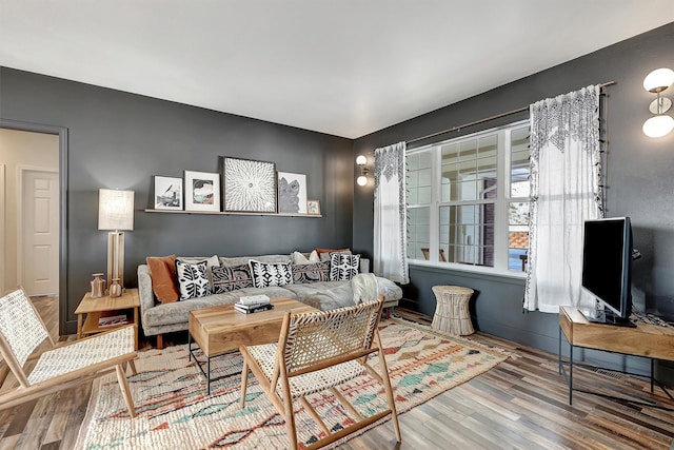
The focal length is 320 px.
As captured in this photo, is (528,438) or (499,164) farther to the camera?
(499,164)

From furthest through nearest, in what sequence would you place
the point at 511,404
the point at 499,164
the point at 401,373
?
the point at 499,164 → the point at 401,373 → the point at 511,404

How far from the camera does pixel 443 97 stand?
372cm

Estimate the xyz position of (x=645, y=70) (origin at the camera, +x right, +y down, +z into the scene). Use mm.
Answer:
(2385, -1199, 2504)

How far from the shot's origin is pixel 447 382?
7.93ft

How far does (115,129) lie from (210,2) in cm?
219

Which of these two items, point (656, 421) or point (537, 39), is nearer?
point (656, 421)

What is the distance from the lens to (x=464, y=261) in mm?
3906

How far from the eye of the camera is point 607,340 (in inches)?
81.2

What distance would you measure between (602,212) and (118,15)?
398 cm

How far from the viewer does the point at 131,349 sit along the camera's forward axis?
81.9 inches

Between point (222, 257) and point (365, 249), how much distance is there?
7.23ft

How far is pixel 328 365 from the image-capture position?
5.08 feet

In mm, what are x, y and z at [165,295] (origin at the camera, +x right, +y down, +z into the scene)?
(-1648, 679, 3113)

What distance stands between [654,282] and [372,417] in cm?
240

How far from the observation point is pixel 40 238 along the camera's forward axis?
494 centimetres

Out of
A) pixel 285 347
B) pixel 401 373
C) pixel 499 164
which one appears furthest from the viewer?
pixel 499 164

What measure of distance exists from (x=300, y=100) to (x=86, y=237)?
2764 millimetres

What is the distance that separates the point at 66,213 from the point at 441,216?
13.9 feet

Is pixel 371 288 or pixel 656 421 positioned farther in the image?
pixel 371 288

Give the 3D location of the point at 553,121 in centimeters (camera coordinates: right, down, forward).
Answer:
(197, -94, 294)

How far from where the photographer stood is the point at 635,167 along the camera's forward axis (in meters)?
2.54

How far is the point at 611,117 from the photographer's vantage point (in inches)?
105
